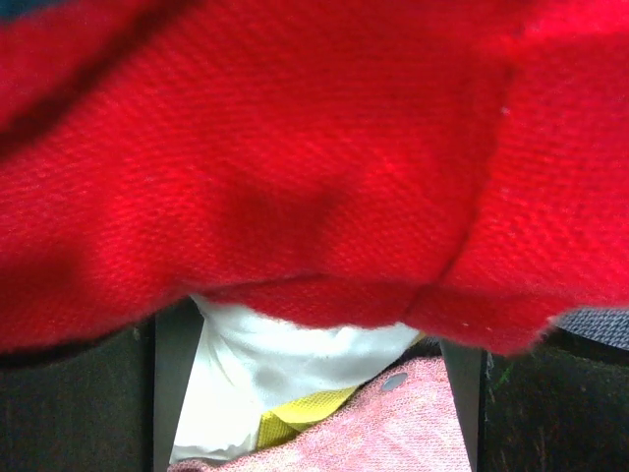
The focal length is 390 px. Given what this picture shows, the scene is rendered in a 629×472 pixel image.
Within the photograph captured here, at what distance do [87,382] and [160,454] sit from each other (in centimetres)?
4.7

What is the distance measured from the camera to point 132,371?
0.091 meters

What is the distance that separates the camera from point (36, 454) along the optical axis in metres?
0.065

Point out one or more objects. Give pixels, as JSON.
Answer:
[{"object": "pillow", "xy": [295, 364]}]

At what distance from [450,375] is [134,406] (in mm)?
95

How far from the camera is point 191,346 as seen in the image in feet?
0.432

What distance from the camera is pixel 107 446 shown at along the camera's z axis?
0.268 ft

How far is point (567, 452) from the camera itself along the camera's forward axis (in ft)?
0.232

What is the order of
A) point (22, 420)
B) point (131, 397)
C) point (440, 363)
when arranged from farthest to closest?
1. point (440, 363)
2. point (131, 397)
3. point (22, 420)

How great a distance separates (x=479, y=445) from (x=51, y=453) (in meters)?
0.100

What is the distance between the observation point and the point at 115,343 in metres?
0.084

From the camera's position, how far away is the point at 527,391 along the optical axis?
0.263 feet

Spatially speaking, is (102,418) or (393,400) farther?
(393,400)

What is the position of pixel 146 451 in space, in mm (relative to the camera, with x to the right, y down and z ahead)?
(-45, 55, 99)

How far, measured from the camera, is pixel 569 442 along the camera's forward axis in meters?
0.069

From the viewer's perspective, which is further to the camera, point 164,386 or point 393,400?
point 393,400

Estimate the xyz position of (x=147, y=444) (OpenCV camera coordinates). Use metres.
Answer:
(-0.045, 0.053, 0.099)

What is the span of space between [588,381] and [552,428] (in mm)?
16
